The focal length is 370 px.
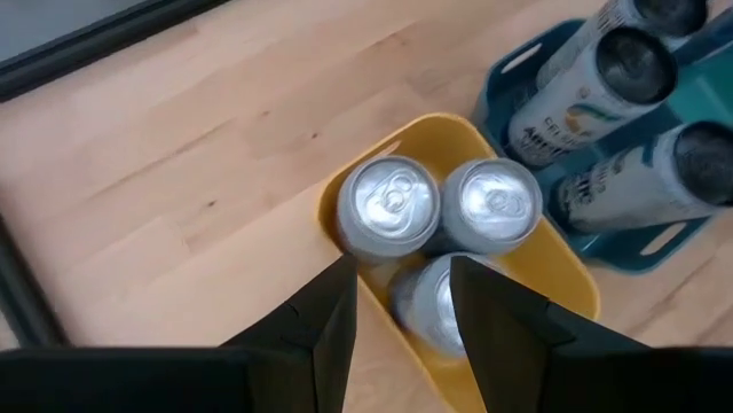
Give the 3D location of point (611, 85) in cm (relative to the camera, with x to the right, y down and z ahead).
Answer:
(14.8, -7.6, 22.5)

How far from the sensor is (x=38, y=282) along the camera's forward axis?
29.8cm

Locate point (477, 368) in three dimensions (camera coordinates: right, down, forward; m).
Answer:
(0.025, 0.038, 0.088)

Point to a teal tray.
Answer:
[625,234]

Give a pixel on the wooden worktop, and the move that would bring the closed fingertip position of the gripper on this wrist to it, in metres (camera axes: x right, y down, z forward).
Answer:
[172,172], offset (-0.186, -0.052, 0.219)

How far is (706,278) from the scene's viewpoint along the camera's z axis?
0.376 metres

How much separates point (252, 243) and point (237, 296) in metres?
0.046

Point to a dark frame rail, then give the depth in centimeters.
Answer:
(103, 41), 32.9 centimeters

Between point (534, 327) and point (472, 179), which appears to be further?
point (472, 179)

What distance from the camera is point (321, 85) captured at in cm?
36.2

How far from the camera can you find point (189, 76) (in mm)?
347

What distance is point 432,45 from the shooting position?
38.7 centimetres

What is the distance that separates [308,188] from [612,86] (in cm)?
24.2

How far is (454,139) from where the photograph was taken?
11.94 inches

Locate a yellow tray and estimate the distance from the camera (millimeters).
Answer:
(550, 270), 302 millimeters

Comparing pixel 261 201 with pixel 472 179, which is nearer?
pixel 472 179

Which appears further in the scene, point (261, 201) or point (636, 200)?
point (261, 201)

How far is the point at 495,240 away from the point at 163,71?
33.0 centimetres

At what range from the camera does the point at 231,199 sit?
0.331 m

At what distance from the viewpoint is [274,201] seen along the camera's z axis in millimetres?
336

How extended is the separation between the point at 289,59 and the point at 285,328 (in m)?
0.350
